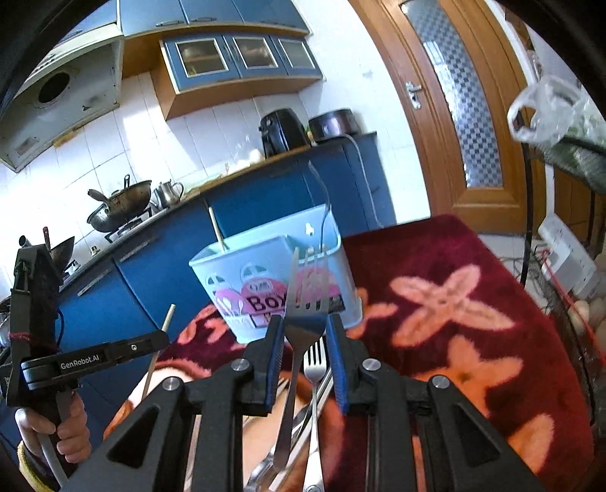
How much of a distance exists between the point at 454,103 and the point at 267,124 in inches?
43.25

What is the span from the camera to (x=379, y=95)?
3.854ft

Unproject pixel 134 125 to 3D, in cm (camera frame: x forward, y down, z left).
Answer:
(84.5, -75.4, 92.6)

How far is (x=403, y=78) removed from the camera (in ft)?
3.191

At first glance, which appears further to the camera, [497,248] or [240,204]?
[497,248]

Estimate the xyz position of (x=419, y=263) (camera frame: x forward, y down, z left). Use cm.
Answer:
(33.5, 0.1, -18.2)

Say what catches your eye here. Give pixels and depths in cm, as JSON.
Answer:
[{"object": "metal fork", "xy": [305, 298], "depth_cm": 13.0}]

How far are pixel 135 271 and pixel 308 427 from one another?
702mm

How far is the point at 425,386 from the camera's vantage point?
0.226 feet

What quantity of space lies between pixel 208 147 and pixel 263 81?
52.4 cm

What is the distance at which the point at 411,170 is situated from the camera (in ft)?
4.474

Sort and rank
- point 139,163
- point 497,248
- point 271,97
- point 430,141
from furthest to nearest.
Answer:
1. point 271,97
2. point 430,141
3. point 497,248
4. point 139,163

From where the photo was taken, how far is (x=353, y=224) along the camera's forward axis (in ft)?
4.263

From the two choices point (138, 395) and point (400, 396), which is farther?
point (138, 395)

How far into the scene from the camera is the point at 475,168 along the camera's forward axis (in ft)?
3.359

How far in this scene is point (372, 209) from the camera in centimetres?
141.4

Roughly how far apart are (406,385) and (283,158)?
0.977m

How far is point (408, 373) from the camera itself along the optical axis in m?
0.179
